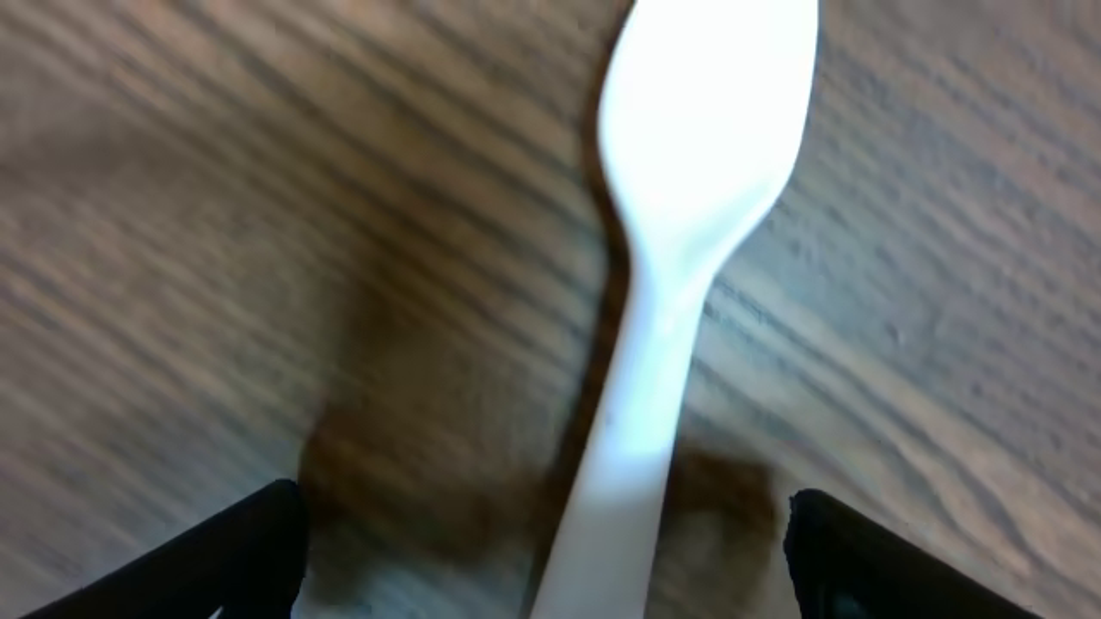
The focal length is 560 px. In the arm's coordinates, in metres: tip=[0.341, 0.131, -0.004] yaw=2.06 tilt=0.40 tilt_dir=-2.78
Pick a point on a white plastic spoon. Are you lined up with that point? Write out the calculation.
White plastic spoon: pixel (690, 205)
Spot straight below the gripper: (546, 498)
Error right in the picture ≈ 0.023 m
Error up in the picture ≈ 0.051 m
Picture right, in the arm's axes = (cos(yaw), sin(yaw)) = (cos(2.06), sin(2.06)) = (-0.470, 0.883)
Picture up, in the arm's axes = (-sin(yaw), cos(yaw)) = (-0.883, -0.470)
Move = error right × picture right + error up × picture up = 0.023 × (-0.470, 0.883) + 0.051 × (-0.883, -0.470) = (-0.056, -0.004) m
Goal = tip + move = (0.341, 0.131) + (-0.056, -0.004) = (0.285, 0.127) m
Length of the move = √((-0.056)² + (-0.004)²) = 0.056 m
Lined up (within 0.02 m)? 0.056 ≥ 0.02, so no
